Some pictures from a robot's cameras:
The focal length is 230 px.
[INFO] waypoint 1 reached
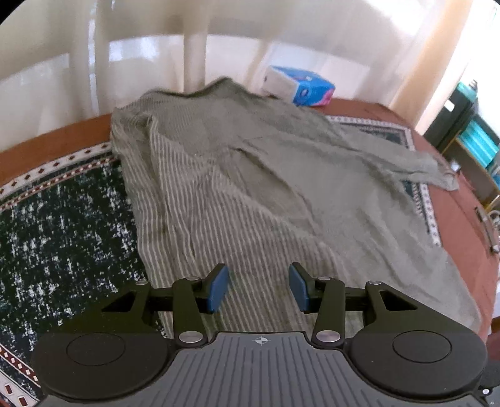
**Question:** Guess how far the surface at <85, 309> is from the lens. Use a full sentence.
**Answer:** The surface at <85, 309> lies at roughly 0.125 meters from the camera.

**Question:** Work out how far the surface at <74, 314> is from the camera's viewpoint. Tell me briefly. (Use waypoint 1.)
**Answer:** The surface at <74, 314> is at a depth of 0.119 meters.

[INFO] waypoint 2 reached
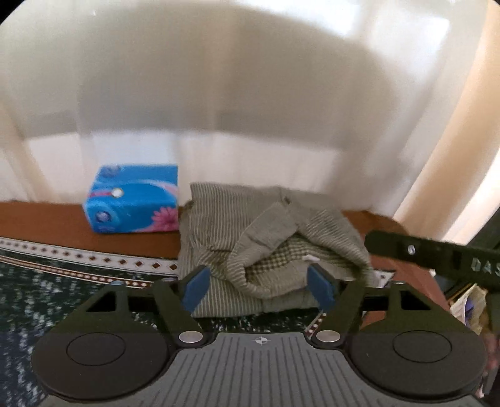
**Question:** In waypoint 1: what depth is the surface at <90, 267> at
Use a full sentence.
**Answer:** From the lens, the surface at <90, 267> is about 0.145 meters away.

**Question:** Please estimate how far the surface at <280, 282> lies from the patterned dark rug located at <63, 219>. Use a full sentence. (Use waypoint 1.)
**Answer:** Taking depth into account, the surface at <280, 282> and the patterned dark rug located at <63, 219> are 0.197 meters apart.

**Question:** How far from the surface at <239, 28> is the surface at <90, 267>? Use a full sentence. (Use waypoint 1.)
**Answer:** The actual distance between the surface at <90, 267> and the surface at <239, 28> is close to 0.392 meters.

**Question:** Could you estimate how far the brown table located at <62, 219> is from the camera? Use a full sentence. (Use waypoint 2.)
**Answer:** The brown table located at <62, 219> is at a depth of 0.258 meters.

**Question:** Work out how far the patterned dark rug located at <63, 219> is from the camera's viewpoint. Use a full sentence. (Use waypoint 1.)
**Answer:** The estimated depth of the patterned dark rug located at <63, 219> from the camera is 0.157 meters.

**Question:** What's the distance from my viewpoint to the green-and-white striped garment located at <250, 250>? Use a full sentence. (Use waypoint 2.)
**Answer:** Along the camera's viewing axis, the green-and-white striped garment located at <250, 250> is 0.231 meters out.

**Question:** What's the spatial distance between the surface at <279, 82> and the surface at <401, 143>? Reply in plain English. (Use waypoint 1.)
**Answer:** Straight-line distance, the surface at <279, 82> to the surface at <401, 143>: 0.319 meters.

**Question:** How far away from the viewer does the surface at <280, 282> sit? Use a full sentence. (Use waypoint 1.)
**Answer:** Along the camera's viewing axis, the surface at <280, 282> is 0.152 meters out.

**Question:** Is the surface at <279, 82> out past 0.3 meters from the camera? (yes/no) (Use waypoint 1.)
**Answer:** Yes.

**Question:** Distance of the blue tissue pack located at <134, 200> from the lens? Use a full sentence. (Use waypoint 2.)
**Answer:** The blue tissue pack located at <134, 200> lies at roughly 0.252 meters from the camera.

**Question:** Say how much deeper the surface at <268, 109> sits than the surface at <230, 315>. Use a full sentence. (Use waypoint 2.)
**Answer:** The extra depth of the surface at <268, 109> over the surface at <230, 315> is 0.045 meters.

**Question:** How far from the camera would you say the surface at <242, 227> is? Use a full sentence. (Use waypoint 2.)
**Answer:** The camera sees the surface at <242, 227> at a depth of 0.258 meters.

